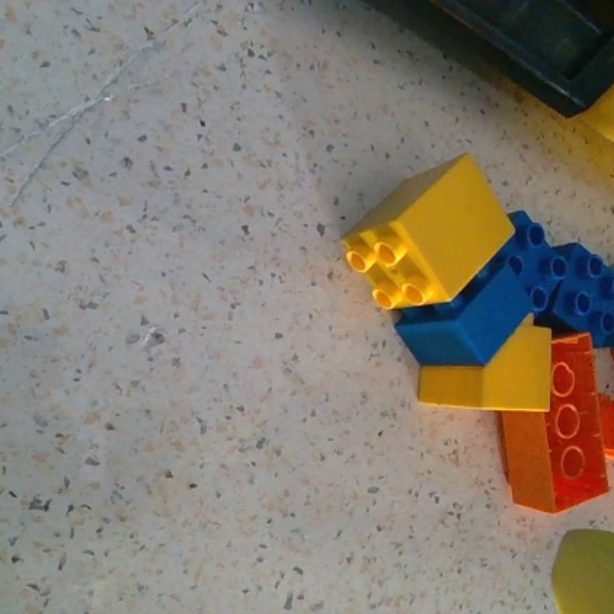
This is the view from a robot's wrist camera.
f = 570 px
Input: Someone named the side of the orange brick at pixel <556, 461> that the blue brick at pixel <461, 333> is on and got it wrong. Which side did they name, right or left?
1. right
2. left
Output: 1
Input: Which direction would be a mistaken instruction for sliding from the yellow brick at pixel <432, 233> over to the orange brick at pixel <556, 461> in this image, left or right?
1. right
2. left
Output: 2
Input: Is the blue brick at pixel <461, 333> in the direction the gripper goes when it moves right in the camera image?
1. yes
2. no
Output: 1
